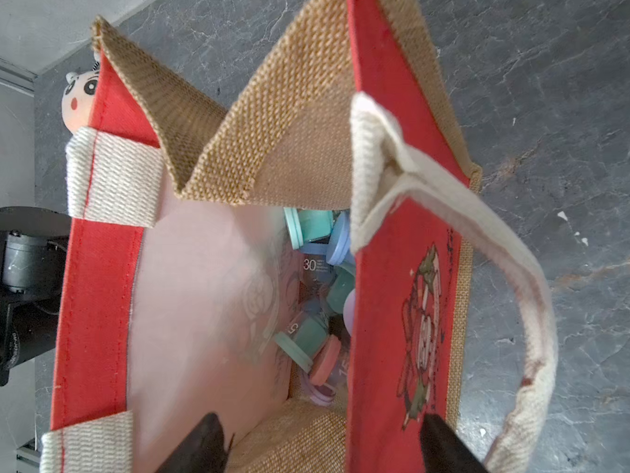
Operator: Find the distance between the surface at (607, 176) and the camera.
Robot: 240 mm
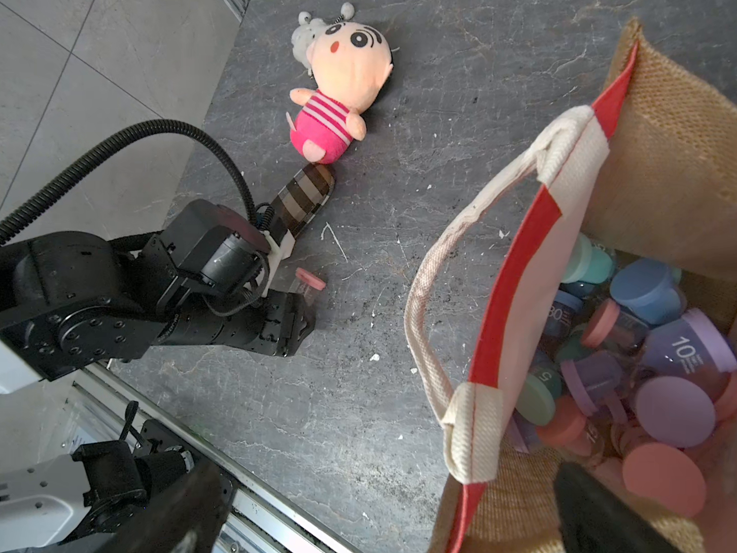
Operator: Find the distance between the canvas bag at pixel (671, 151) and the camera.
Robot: 154 mm
